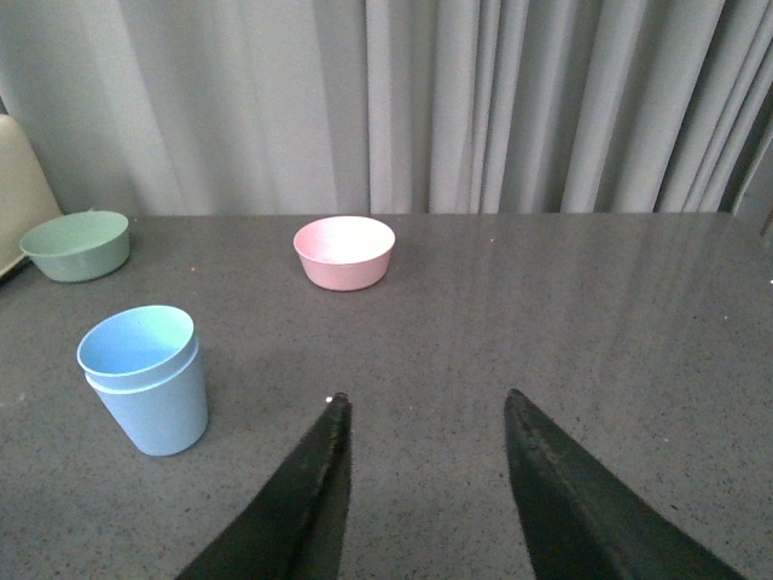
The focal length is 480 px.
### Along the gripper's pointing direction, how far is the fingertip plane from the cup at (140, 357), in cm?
roughly 23 cm

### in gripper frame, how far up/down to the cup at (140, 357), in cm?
down: 16 cm

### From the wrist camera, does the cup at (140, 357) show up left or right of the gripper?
left

